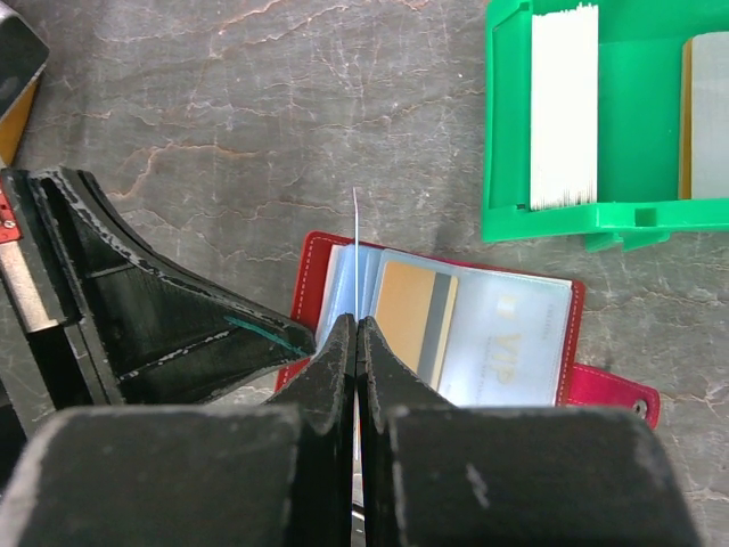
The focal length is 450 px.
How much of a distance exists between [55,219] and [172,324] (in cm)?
5.5

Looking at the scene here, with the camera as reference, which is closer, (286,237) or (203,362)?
(203,362)

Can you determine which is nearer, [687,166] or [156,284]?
[156,284]

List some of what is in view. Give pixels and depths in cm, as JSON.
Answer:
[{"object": "counter", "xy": [228, 114], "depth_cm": 29.1}, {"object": "open red card holder", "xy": [310, 285], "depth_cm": 20.6}]

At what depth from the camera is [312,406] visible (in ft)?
0.259

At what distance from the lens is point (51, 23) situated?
334 millimetres

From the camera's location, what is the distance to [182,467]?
1.25 inches

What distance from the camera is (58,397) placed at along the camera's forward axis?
14.4cm

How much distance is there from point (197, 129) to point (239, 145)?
1.36 inches

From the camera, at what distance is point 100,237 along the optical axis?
15.5 cm

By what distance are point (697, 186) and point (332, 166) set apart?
0.189 meters

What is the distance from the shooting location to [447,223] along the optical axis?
0.251 m

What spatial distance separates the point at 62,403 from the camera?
0.474 feet

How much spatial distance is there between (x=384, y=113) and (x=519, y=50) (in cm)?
8.6

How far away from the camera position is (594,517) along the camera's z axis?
3.0cm

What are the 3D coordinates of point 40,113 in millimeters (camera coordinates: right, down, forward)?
(-243, -122, 333)

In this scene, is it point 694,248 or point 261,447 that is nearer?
point 261,447

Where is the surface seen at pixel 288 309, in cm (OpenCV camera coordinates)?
(-4.5, 2.1, 27.3)
